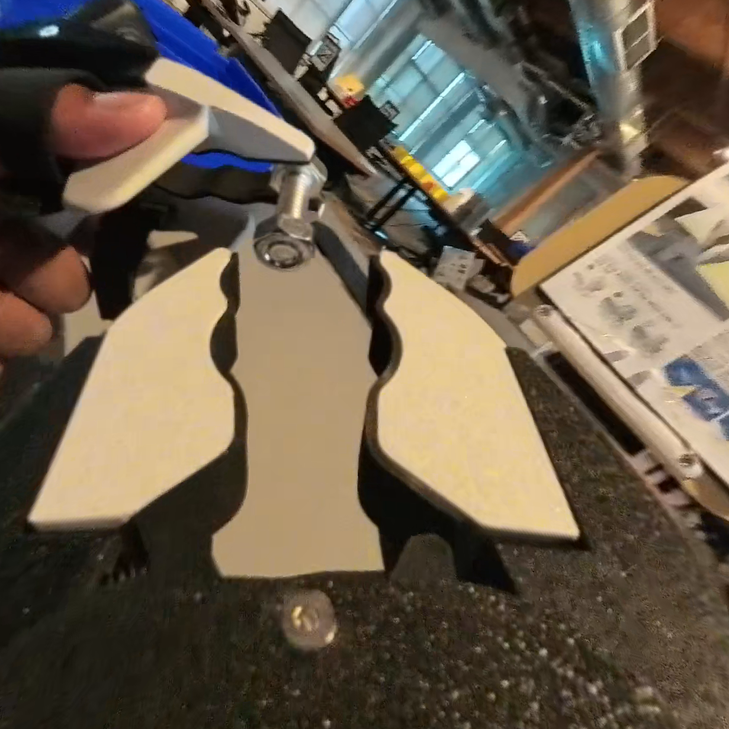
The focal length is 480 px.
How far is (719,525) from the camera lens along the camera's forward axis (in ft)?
7.339

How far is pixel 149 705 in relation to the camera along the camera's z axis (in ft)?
0.153

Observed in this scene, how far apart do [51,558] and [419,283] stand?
0.083 metres

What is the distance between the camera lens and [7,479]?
0.208ft

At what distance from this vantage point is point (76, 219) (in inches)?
6.15

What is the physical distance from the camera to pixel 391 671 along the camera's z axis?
51mm

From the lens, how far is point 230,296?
0.106 metres

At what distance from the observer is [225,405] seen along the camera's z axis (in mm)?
77

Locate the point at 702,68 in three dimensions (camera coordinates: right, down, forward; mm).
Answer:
(2984, -2698, 4295)

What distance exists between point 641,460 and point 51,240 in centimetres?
60.6

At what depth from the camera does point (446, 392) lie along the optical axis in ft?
0.276

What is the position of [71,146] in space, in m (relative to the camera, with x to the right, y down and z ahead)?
(-0.082, -0.061, 0.115)

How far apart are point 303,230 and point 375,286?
0.035 metres

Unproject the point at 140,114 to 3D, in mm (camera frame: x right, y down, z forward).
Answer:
(-63, -71, 117)

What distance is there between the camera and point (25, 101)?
10.7 centimetres
